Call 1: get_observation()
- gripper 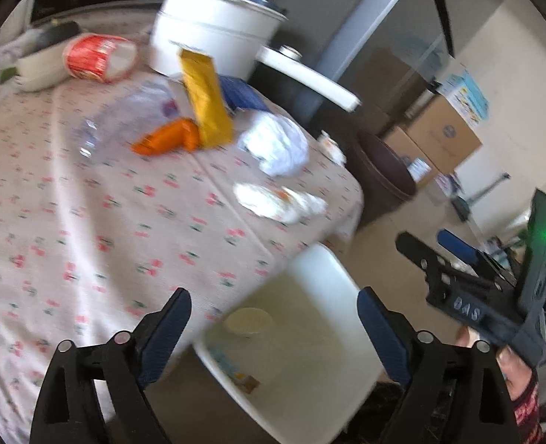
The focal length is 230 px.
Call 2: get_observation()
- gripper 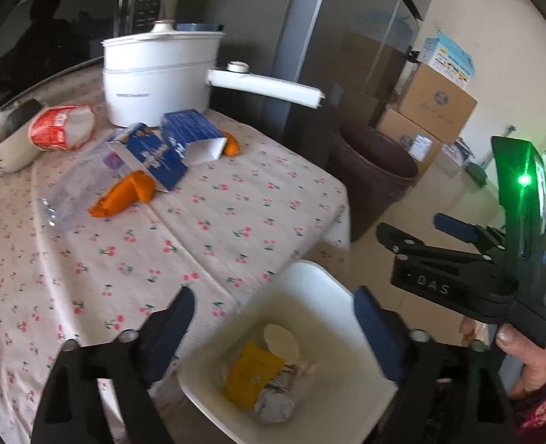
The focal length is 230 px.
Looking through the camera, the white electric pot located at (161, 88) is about 29.0 cm away.
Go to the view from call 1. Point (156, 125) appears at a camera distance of 21.1 cm.
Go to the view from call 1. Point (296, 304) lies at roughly 40.3 cm from the camera.
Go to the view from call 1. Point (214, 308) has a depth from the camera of 15.5 cm.
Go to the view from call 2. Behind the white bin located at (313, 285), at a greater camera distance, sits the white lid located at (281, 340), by 8.5 cm.
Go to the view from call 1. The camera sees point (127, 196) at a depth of 17.2 cm.
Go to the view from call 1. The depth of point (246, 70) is 36.2 cm.
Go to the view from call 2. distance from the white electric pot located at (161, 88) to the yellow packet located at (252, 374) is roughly 52.5 cm
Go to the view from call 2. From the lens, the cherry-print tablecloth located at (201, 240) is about 21.9 cm away.
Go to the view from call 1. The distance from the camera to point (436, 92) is 82.1 cm.
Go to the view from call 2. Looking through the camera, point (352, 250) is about 68.3 cm away.
